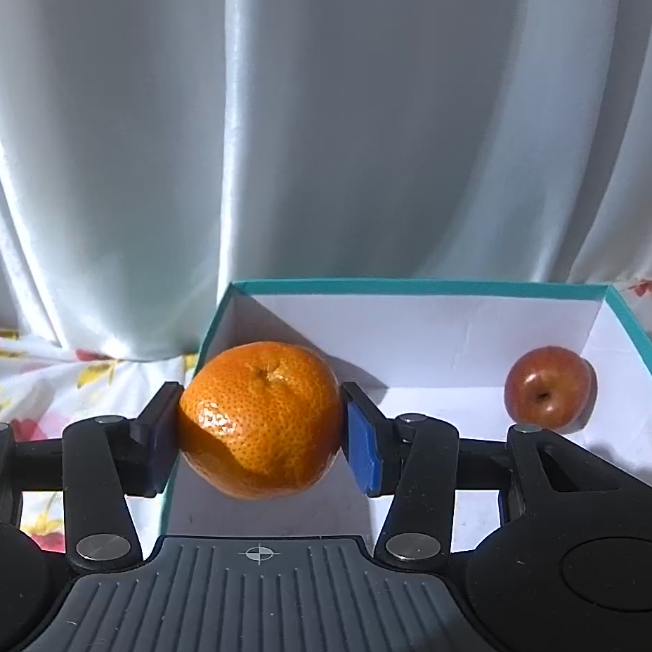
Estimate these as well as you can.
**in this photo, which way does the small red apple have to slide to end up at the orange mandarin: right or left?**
left

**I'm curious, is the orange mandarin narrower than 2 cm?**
no

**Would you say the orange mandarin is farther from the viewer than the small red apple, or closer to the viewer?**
closer

